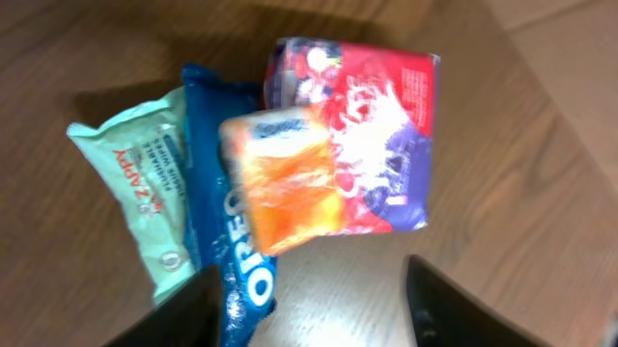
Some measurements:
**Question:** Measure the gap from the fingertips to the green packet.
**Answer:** I'd put it at 14.8 centimetres.

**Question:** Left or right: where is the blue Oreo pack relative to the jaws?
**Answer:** It's left for the blue Oreo pack.

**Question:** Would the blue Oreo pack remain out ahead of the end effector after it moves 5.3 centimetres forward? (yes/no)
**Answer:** Yes.

